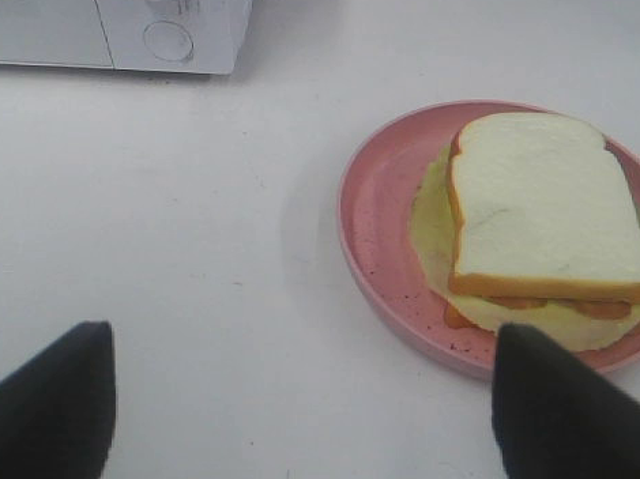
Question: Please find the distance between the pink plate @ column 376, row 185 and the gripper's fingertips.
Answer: approx. 34.2cm

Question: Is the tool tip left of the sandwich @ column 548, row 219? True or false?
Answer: true

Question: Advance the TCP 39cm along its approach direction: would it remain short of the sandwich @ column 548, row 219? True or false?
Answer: false

